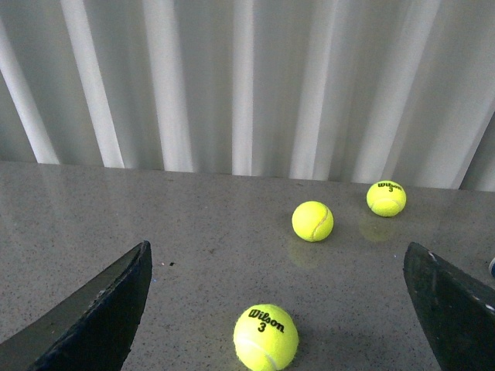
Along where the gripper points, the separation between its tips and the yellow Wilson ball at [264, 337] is 11.2 cm.
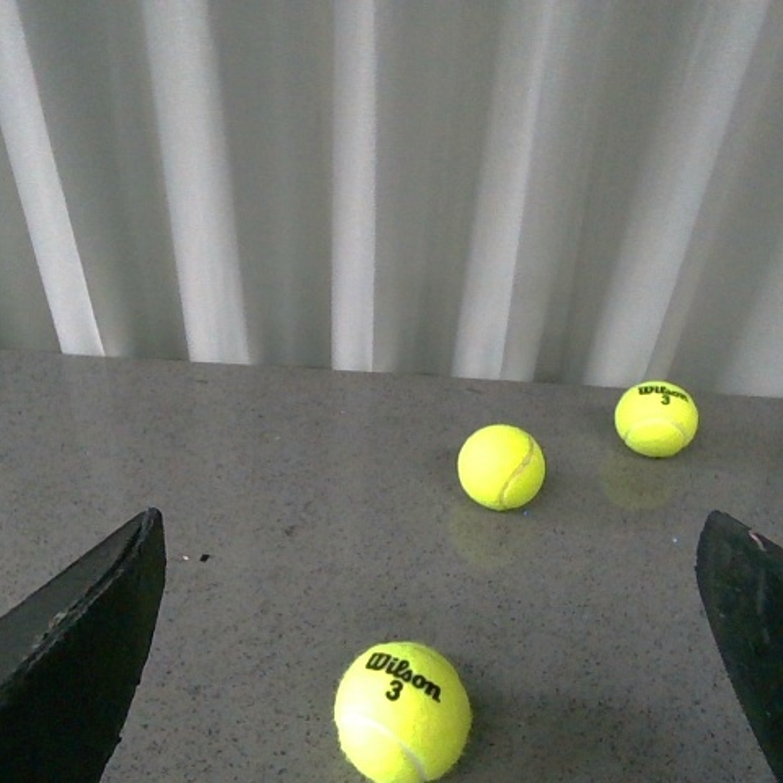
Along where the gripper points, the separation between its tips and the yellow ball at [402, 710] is 11.3 cm.
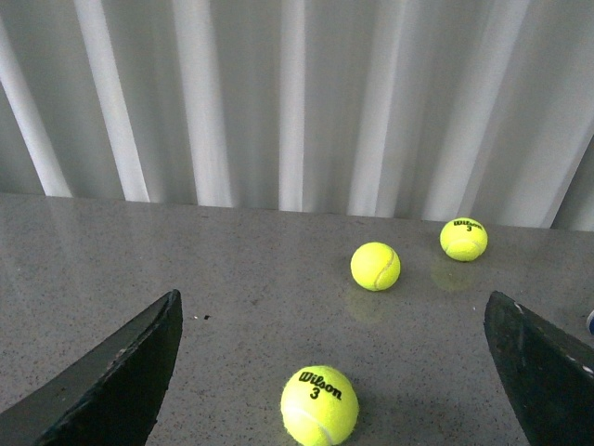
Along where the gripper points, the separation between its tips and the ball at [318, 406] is 11.2 cm.
